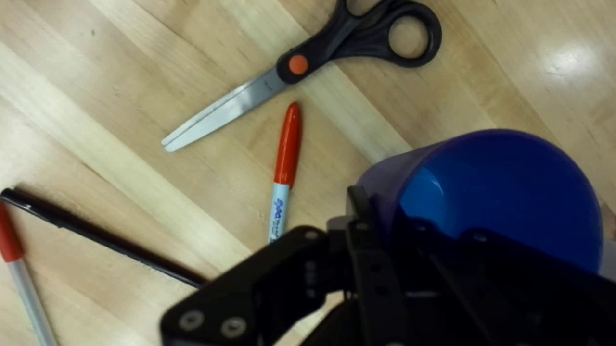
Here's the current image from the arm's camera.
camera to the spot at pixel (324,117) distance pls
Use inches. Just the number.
9.0
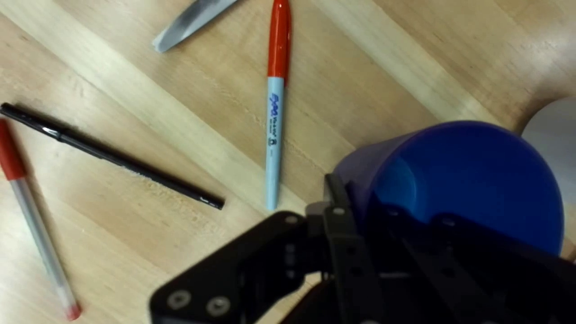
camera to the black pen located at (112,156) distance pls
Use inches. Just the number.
8.6
